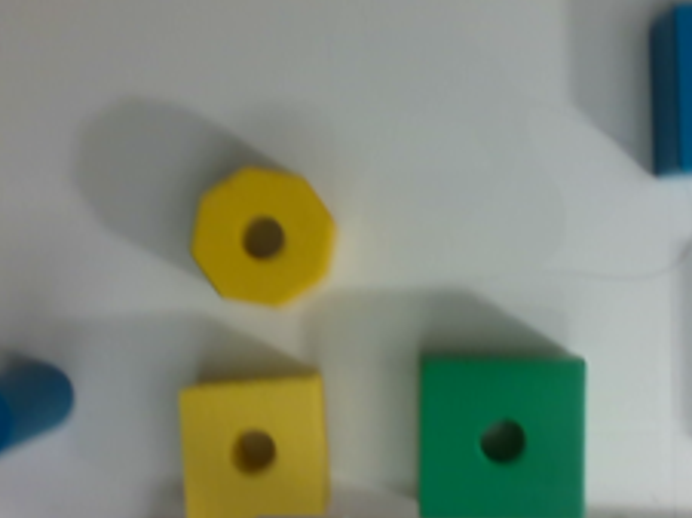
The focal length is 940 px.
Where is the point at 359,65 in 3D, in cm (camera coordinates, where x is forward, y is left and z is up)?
(36.6, -0.5, 7.4)

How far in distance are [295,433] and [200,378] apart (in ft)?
0.172

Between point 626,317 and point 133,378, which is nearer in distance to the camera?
point 133,378

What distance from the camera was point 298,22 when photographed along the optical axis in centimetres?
36.7

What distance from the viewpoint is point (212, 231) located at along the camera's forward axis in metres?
0.337

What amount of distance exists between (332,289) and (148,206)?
78 mm

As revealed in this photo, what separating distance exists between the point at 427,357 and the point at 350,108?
101mm

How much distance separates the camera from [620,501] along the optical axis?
0.359 m

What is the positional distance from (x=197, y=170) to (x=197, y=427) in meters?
0.100

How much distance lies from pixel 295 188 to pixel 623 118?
0.430ft

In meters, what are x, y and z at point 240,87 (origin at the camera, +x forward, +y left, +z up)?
(0.368, 0.040, 0.066)

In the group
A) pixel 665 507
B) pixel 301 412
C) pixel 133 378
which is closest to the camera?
pixel 133 378

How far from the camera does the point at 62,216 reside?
1.218 ft

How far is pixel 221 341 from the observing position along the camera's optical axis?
0.367 m

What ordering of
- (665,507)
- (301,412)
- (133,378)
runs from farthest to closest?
(665,507)
(301,412)
(133,378)

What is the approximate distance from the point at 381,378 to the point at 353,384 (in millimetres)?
11

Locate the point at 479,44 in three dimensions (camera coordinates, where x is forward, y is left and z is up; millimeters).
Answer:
(364, -51, 83)

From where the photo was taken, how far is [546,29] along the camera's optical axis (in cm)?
36.3

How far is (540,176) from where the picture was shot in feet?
1.190

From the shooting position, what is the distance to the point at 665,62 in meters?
0.344

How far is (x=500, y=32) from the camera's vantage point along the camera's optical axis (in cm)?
36.4

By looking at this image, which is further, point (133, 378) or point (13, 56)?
point (13, 56)

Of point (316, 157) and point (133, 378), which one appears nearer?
point (133, 378)
